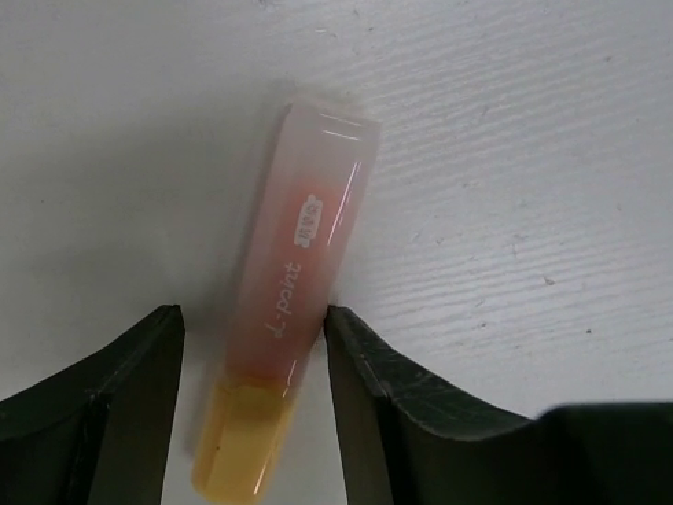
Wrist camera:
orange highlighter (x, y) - (293, 277)
